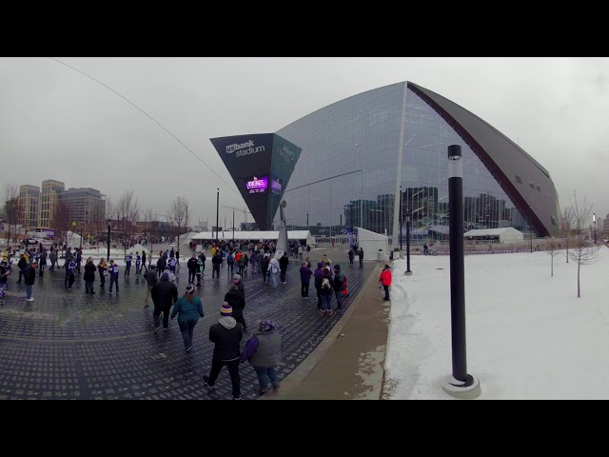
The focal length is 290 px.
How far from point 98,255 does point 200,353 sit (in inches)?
1184

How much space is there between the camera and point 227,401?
13.6ft

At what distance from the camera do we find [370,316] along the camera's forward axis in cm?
899

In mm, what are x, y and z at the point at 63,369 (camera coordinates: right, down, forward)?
(-4290, 2513, 5195)

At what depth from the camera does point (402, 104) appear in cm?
6266

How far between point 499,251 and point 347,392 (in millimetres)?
37447

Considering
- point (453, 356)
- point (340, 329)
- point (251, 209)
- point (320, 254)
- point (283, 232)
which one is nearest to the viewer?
point (453, 356)

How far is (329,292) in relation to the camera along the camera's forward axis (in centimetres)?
928

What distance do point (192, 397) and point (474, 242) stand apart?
59.2 metres

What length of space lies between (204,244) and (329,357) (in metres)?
50.3

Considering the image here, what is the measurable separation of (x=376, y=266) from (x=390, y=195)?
38.9 m

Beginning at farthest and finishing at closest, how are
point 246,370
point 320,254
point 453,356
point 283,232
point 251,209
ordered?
point 251,209 > point 320,254 > point 283,232 > point 246,370 > point 453,356

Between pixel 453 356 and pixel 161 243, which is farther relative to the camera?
pixel 161 243

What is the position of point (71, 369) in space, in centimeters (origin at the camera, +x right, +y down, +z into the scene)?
(-416, 253, 522)

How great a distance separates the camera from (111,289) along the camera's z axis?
12.6m

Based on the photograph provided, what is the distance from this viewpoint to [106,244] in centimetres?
4731

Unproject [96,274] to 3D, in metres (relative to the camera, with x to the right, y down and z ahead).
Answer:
(-12.98, 2.88, 18.23)

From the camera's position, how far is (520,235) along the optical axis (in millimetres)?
54344

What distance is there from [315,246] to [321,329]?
4891cm

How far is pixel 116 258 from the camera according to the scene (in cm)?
2769

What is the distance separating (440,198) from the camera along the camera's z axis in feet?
189

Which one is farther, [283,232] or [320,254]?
[320,254]

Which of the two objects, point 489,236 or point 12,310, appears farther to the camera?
point 489,236
